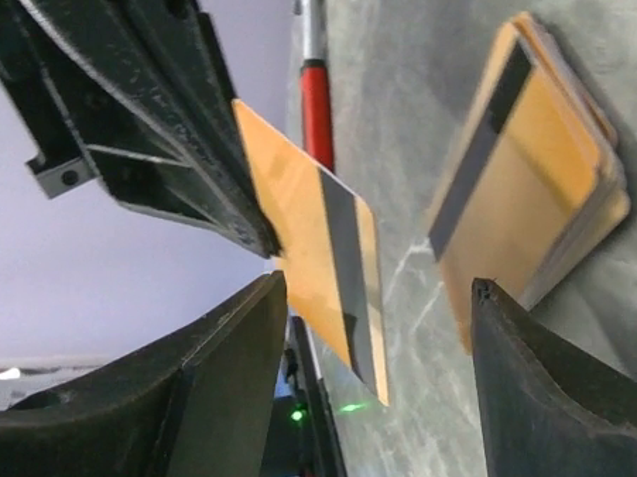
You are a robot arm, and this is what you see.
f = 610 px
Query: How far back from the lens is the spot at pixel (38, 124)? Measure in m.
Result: Somewhere near 0.227 meters.
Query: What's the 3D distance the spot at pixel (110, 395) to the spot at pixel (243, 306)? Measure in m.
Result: Roughly 0.043 meters in a straight line.
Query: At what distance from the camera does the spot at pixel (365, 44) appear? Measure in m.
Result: Its depth is about 0.318 meters.
